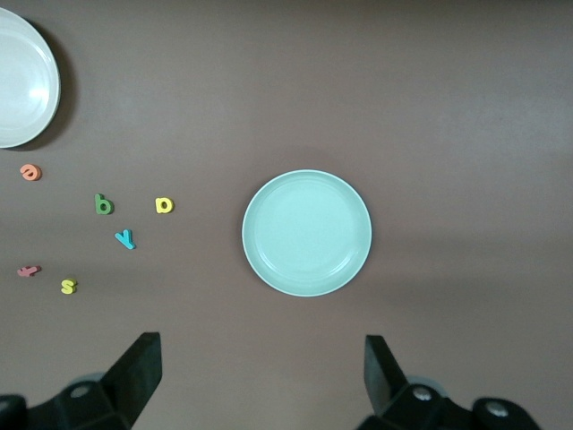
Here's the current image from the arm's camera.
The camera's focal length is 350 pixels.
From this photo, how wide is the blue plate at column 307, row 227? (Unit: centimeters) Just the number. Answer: 19.7
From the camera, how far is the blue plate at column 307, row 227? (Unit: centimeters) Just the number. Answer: 55.0
